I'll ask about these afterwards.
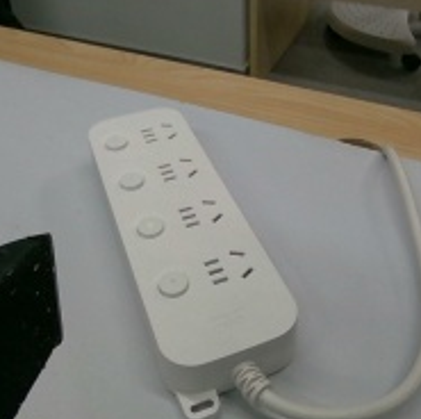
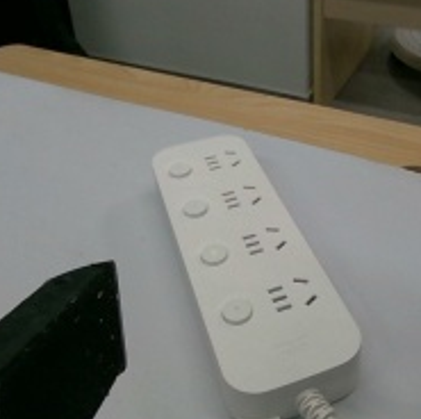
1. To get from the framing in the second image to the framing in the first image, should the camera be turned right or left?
right
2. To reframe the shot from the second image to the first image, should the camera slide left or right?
right
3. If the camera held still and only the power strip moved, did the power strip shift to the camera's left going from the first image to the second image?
no
